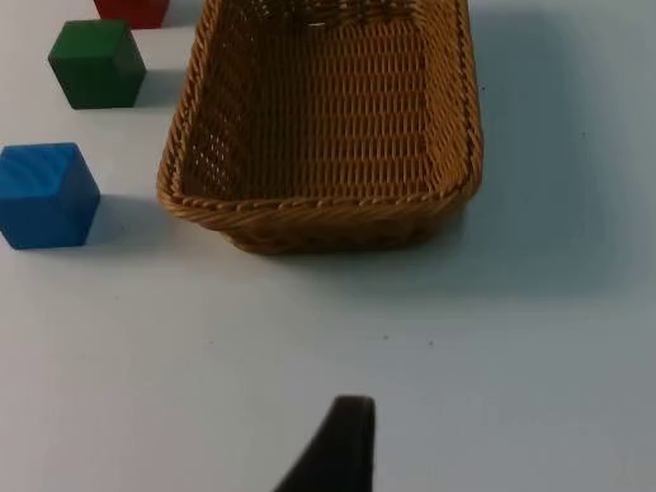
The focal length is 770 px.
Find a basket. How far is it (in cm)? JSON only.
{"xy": [319, 202], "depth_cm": 45.3}
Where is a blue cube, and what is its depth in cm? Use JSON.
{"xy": [47, 193], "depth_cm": 48.9}
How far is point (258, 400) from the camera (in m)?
0.44
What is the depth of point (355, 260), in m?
0.51
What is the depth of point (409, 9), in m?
0.66
